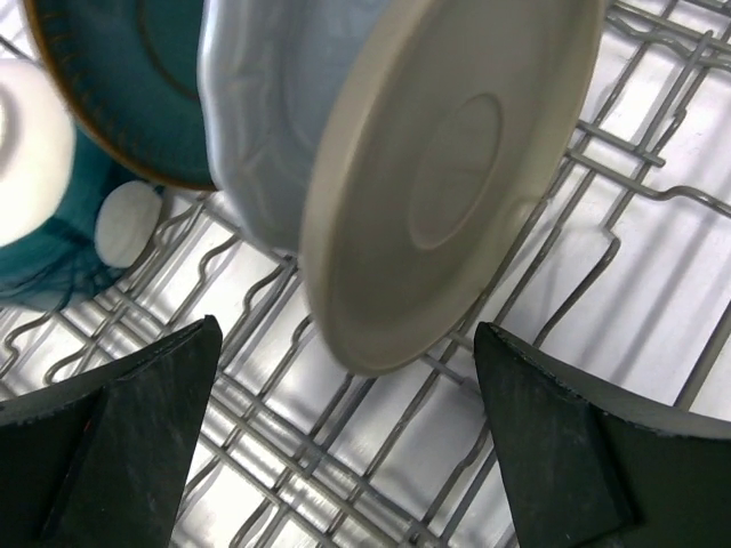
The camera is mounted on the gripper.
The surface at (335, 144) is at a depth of 9.8 cm.
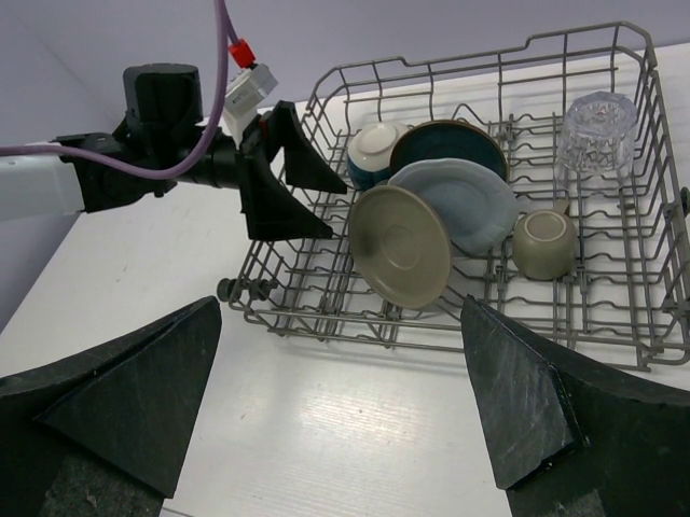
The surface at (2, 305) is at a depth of 79.0 cm.
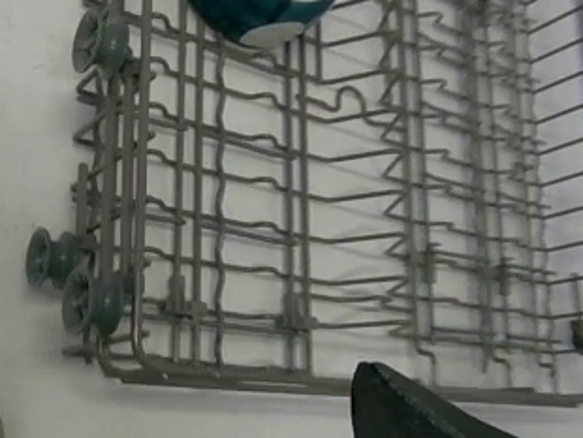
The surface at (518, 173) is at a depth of 66.8 cm.
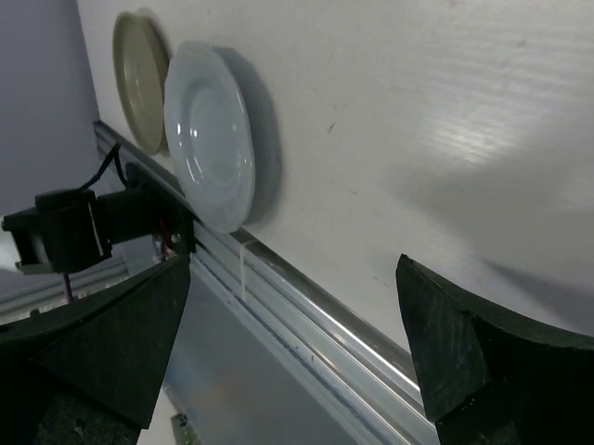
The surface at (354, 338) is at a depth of 23.5 cm.
